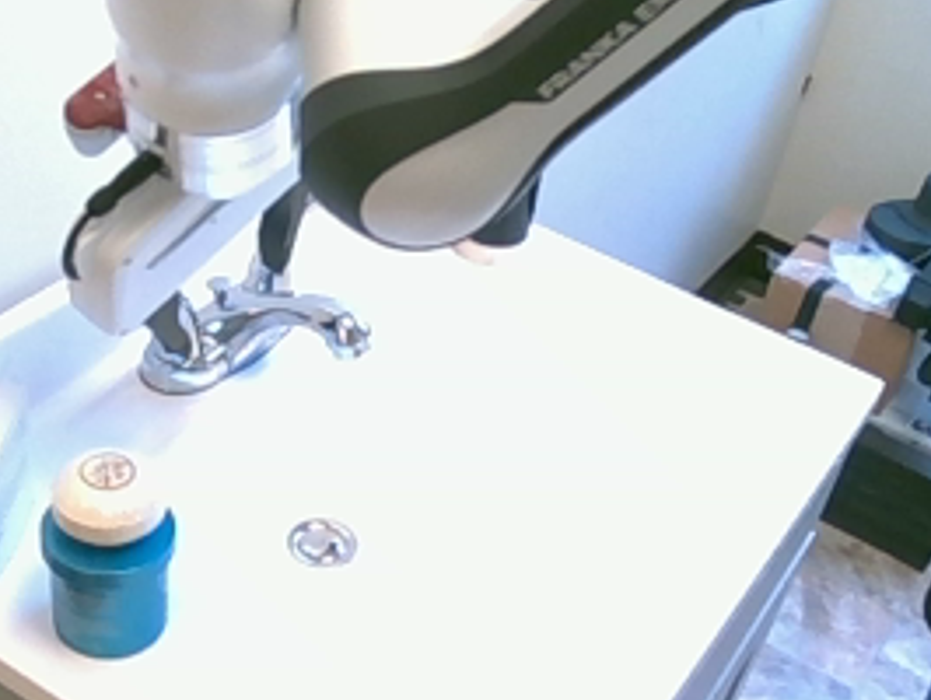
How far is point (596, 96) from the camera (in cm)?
54.9
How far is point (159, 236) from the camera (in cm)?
69.8
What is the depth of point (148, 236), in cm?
69.0
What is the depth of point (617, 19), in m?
0.516
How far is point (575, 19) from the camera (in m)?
0.516
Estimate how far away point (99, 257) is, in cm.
68.5
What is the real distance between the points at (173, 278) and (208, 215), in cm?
3.9
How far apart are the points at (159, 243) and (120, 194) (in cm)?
3.8
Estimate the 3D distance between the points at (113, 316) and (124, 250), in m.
0.046
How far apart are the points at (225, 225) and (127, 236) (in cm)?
8.2
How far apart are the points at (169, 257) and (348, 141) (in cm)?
19.4
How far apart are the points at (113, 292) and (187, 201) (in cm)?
5.9
